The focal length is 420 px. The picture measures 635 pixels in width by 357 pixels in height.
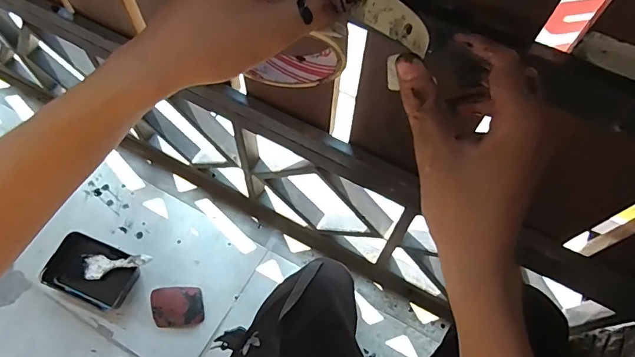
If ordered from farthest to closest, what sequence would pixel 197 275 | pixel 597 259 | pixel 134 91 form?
pixel 197 275 → pixel 597 259 → pixel 134 91

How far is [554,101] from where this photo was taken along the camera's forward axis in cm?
34.1

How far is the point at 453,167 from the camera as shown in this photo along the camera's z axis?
238 mm

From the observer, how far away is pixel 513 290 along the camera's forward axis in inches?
9.89

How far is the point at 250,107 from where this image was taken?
0.606 metres

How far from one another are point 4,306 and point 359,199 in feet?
2.484

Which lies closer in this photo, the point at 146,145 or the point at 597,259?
the point at 597,259

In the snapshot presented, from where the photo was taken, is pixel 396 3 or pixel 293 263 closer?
pixel 396 3

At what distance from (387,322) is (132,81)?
0.767m

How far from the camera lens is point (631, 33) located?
0.289 metres

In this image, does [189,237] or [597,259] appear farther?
[189,237]

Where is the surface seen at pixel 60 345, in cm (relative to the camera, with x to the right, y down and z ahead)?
(-50.3, 32.7, 82.7)

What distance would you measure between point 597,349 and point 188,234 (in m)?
0.763

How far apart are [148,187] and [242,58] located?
32.97 inches

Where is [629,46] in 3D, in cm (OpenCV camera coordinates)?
(21.9, -9.2, 29.6)

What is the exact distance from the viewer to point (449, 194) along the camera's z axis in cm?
24.2

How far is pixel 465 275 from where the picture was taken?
0.823ft

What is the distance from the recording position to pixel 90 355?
32.33 inches

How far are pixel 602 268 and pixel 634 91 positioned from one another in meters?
0.276

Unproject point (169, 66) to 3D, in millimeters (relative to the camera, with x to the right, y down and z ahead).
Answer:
(-79, -60, 227)

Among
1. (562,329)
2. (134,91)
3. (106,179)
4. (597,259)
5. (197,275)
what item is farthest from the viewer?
(106,179)

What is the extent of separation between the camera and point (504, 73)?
0.241 m

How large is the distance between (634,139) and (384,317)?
2.044 ft
